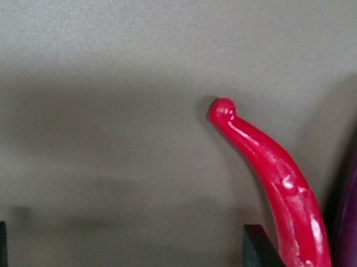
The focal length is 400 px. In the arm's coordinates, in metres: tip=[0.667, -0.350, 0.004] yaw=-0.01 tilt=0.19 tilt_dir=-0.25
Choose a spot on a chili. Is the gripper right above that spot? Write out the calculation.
Chili: pixel (276, 184)
Spot straight below the gripper: (122, 219)
Offset right in the picture ≈ 0.065 m
Offset up in the picture ≈ 0.016 m
Picture right, in the arm's axes = (cos(yaw), sin(yaw)) = (cos(-0.01), sin(-0.01)) = (1.000, -0.010)
Picture up, in the arm's axes = (-sin(yaw), cos(yaw)) = (0.010, 1.000)
Move = offset right × picture right + offset up × picture up = 0.065 × (1.000, -0.010) + 0.016 × (0.010, 1.000) = (0.065, 0.015) m
Goal = tip + move = (0.667, -0.350) + (0.065, 0.015) = (0.732, -0.335) m
Distance to move = √(0.065² + 0.015²) = 0.067 m
Lined up (within 0.02 m)? 0.067 ≥ 0.02, so no
